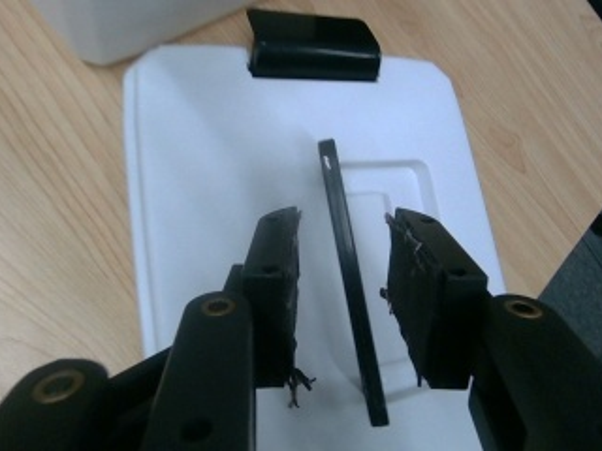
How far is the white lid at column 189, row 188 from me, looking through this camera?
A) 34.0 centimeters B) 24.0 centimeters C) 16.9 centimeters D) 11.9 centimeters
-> C) 16.9 centimeters
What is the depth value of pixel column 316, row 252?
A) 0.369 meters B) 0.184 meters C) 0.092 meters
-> B) 0.184 meters
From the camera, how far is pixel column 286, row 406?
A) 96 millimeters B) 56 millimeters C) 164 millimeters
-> C) 164 millimeters
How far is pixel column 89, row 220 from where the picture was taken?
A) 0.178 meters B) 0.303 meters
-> A) 0.178 meters
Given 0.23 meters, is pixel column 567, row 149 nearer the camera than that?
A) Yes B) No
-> B) No
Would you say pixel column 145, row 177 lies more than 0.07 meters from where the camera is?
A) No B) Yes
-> B) Yes
